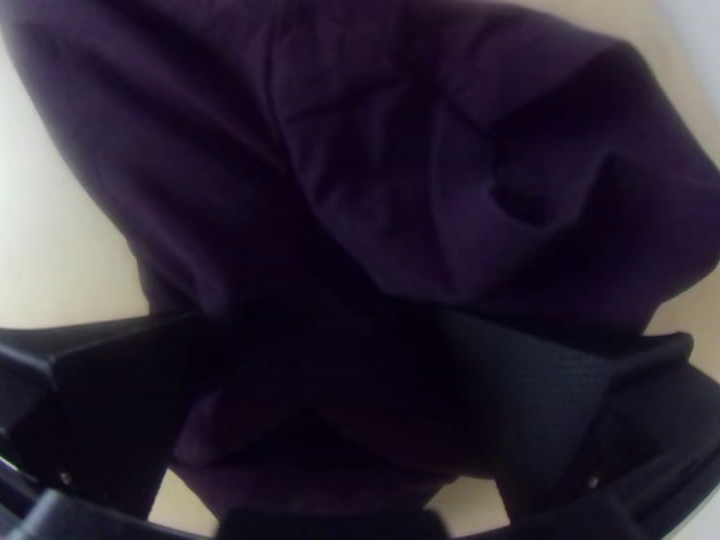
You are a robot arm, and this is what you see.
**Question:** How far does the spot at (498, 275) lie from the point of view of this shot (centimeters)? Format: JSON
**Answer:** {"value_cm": 10}

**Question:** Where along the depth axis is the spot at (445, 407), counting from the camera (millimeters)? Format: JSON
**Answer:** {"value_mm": 107}

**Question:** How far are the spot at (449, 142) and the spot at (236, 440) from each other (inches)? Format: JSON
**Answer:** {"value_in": 5}

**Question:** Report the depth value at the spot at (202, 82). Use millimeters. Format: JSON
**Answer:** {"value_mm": 96}

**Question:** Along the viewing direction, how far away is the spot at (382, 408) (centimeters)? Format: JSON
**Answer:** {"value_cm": 11}

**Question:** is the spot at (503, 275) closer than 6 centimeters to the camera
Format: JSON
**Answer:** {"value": false}

